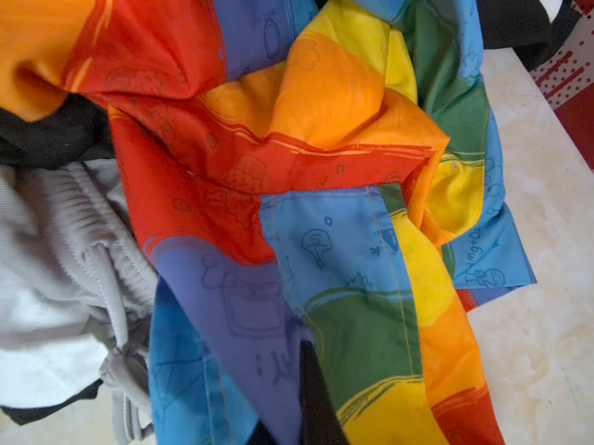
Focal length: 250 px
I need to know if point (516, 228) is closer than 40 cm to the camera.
yep
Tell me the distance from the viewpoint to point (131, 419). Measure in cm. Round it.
16
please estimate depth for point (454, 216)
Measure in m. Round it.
0.16
